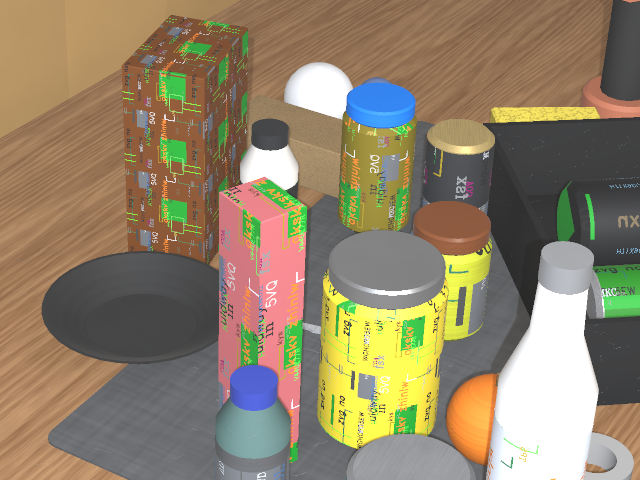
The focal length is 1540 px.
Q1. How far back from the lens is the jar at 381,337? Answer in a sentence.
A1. The distance between the lens and the jar at 381,337 is 1.02 m.

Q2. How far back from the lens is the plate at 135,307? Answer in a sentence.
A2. The distance between the lens and the plate at 135,307 is 1.21 m.

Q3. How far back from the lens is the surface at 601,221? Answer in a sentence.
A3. The distance between the lens and the surface at 601,221 is 1.23 m.

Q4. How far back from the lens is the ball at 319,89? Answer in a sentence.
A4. The distance between the lens and the ball at 319,89 is 1.43 m.

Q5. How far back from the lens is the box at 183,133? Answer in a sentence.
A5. The distance between the lens and the box at 183,133 is 1.20 m.

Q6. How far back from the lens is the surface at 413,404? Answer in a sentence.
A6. The distance between the lens and the surface at 413,404 is 1.06 m.

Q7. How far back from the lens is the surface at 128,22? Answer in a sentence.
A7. The surface at 128,22 has a depth from the camera of 1.62 m.

